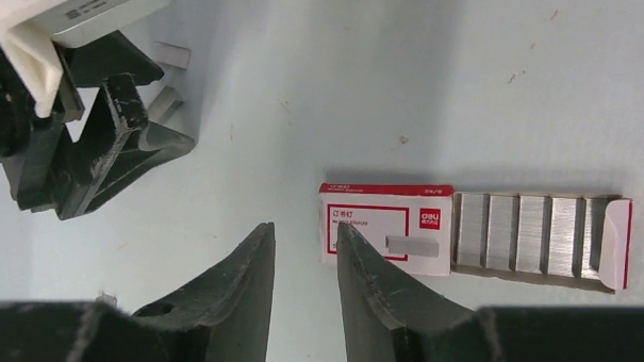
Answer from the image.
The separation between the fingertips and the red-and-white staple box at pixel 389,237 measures 7.0 cm.
